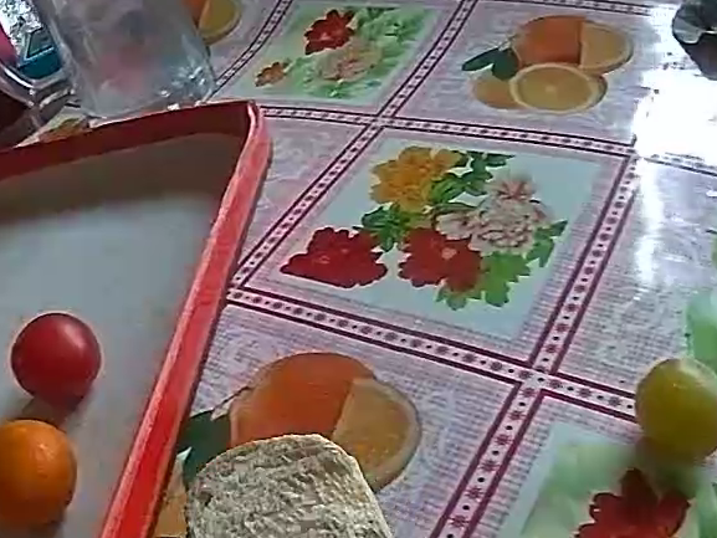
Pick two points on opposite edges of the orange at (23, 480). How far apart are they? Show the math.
True span ≈ 3.3 cm
Edge pixels: (23, 419), (23, 526)
Span in pixels = 526 - 419 = 107 px
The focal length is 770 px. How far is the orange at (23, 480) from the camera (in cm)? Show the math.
Depth = focal length · true span / span in pixels = 770 · 3.3 / 107 = 23.7 cm
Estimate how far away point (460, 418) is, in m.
0.222
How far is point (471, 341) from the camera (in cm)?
24.1
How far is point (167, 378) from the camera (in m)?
0.225
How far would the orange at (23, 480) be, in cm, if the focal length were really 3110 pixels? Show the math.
Depth = focal length · true span / span in pixels = 3110 · 3.3 / 107 = 95.9 cm
